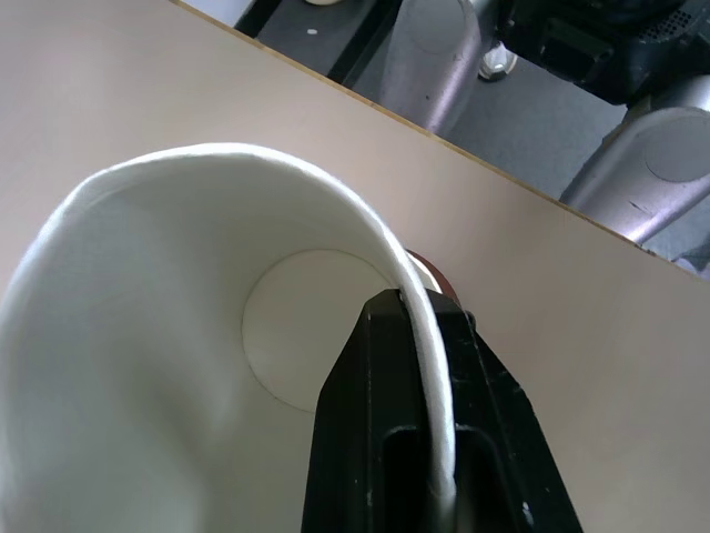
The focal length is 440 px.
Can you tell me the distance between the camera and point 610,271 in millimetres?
237

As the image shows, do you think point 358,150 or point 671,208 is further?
point 671,208

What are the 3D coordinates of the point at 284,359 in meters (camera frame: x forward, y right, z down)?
(0.132, -0.021, 0.027)

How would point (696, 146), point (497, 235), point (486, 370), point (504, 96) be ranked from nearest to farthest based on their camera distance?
point (486, 370) → point (497, 235) → point (696, 146) → point (504, 96)

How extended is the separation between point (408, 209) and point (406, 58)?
7.51 inches

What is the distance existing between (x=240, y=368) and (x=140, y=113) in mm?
238

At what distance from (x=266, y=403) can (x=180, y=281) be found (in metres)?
0.05

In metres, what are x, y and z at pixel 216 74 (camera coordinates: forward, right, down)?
(0.286, -0.091, -0.127)

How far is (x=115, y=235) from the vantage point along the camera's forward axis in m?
0.07

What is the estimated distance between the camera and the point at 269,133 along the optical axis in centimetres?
27.5

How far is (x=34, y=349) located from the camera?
70mm

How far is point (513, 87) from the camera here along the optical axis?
875 mm

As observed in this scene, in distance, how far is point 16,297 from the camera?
0.214 feet

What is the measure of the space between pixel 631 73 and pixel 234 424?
0.42 metres

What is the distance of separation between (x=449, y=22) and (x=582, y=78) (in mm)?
140

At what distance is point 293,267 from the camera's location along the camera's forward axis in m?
0.13

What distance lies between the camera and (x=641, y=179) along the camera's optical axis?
1.236ft

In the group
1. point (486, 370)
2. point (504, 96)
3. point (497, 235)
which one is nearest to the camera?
point (486, 370)

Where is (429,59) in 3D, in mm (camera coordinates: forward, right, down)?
(366, 63, -176)

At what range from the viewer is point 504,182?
250mm

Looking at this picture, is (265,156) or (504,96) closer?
(265,156)

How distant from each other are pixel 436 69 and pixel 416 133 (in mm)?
144

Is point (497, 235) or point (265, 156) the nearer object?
point (265, 156)
